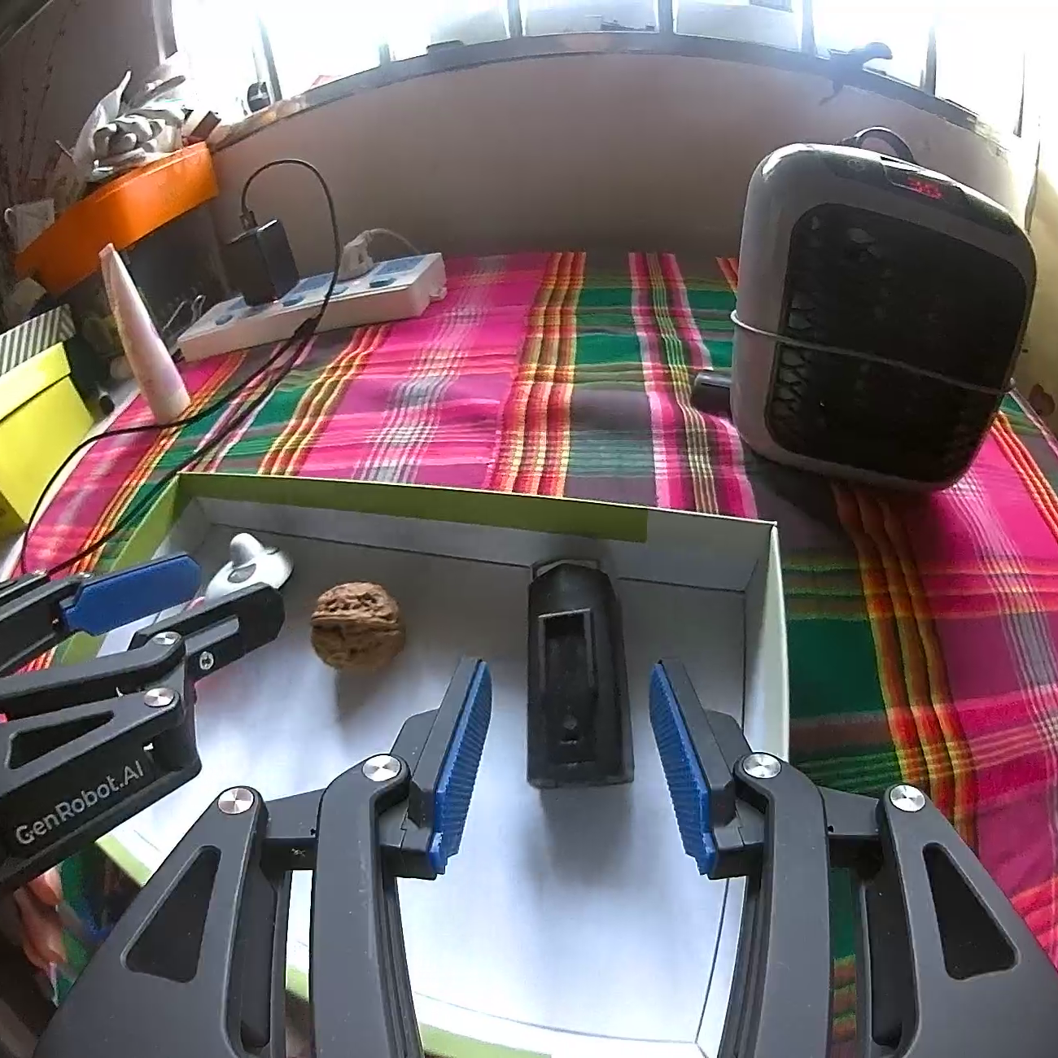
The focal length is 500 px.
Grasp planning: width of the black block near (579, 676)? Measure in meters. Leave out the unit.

0.026

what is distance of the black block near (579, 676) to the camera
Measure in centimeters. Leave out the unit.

12.4

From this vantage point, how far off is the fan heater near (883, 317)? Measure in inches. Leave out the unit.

5.1

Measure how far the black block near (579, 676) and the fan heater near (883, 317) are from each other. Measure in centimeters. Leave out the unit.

14.9

